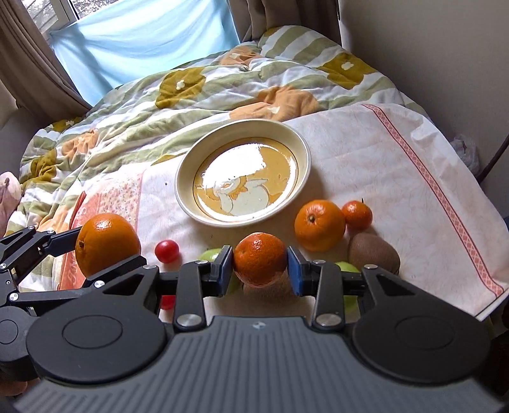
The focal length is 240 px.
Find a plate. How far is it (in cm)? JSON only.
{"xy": [248, 168], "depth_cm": 36.5}
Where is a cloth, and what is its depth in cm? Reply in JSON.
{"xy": [129, 40], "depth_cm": 111.6}
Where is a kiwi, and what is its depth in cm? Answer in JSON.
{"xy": [366, 248], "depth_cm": 22.8}
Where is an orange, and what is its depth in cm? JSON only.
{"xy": [107, 240], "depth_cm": 14.4}
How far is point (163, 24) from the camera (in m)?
1.11
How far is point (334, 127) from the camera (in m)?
0.39
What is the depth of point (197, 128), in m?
0.75
